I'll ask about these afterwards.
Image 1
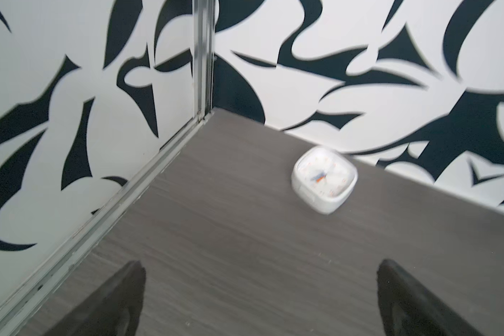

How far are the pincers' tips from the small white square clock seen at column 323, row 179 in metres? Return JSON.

{"value_m": 0.320}

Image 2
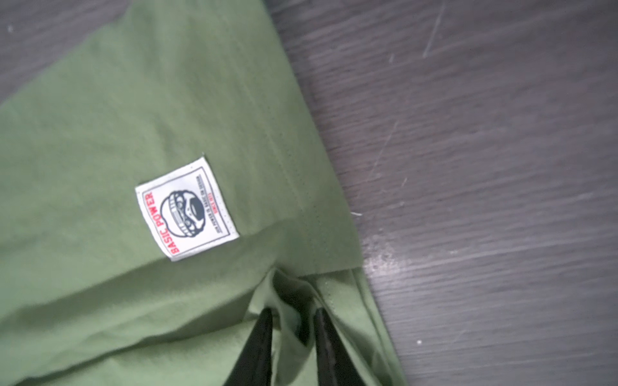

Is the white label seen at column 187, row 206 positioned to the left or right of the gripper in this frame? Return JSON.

{"value": "left"}

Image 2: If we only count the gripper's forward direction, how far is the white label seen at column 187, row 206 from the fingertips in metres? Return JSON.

{"value_m": 0.029}

